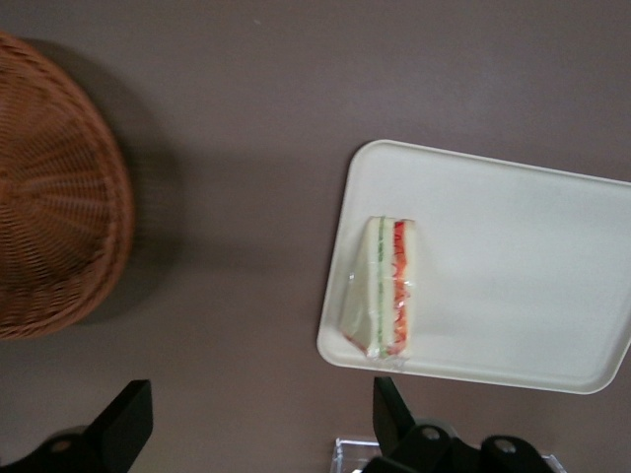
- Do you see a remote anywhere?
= no
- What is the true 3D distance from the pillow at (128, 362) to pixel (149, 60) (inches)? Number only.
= no pillow in this image
